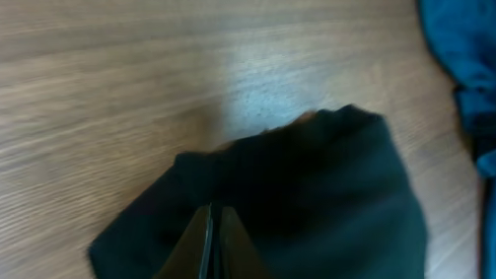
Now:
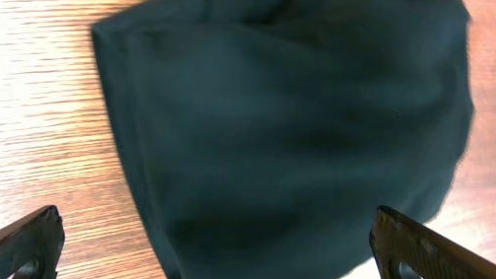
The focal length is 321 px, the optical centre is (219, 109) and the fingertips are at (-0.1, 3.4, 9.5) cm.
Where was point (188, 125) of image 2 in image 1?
out of view
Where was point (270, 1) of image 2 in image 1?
[228, 169]
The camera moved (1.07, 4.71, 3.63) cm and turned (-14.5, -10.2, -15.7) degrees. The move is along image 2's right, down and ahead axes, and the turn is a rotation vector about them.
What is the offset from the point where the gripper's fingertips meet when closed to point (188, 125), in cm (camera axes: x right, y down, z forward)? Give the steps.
In image 1: out of view, so can't triangulate
Depth by eye ≈ 15.4 cm
Right of the camera = (x - centre x) · depth / focal length = (188 - 219) · 15.4 / 321 = -1.5 cm
Down from the camera = (y - centre y) · depth / focal length = (125 - 109) · 15.4 / 321 = 0.8 cm
From the fingertips = (right, down, depth) - fingertips = (-1.5, 0.8, 15.4) - (-0.1, 3.4, 9.5) = (-1.4, -2.6, 5.9) cm
Between the fingers? no
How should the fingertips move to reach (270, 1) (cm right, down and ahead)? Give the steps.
In image 1: (228, 169)
Lens distortion: small
With the camera's turn undone = (228, 169) rotated by (14.5, 10.2, 15.7) degrees = (279, 96)
Parallax in y = 96 - 1 = 95 px
Pixels from centre = 96 - 109 = -13 px
Depth = (focal length · move down - pixels from centre · move ahead) / parallax = (321 · 4.71 - (-13) · 3.63) / 95 = (1511.91 - (-47.19)) / 95 = 1559.1 / 95 = 16.4 cm
Right of the camera = (x - centre x) · depth / focal length = (270 - 219) · 16.4 / 321 = 2.6 cm
Down from the camera = (y - centre y) · depth / focal length = (1 - 109) · 16.4 / 321 = -5.5 cm
From the fingertips = (right, down, depth) - fingertips = (2.6, -5.5, 16.4) - (-0.1, 3.4, 9.5) = (2.7, -8.9, 6.9) cm
Between the fingers? no
